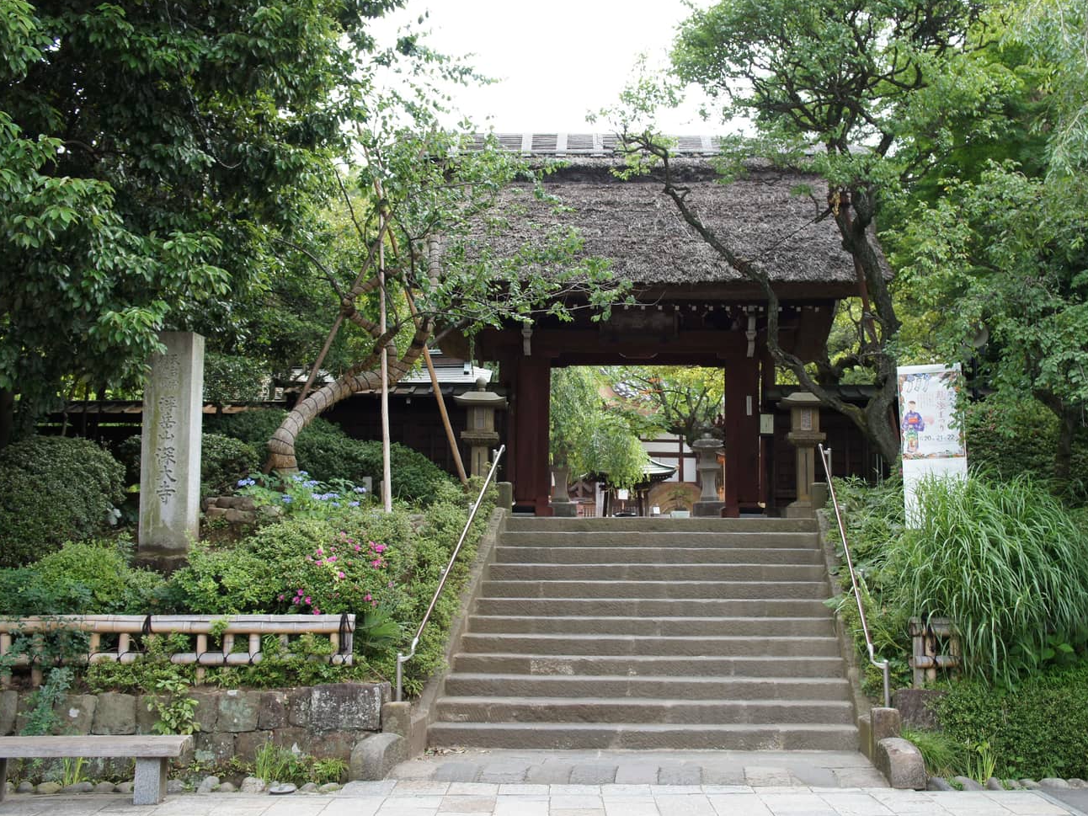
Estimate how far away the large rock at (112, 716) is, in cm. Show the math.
Edge pixels: (94, 714), (136, 714)
Actual size ≈ 27.3 cm
Size in the image = 136 - 94 = 42 px
Focal length ≈ 960 px
Distance = focal length · actual size / size in the image = 960 · 27.3 / 42 = 624.0 cm
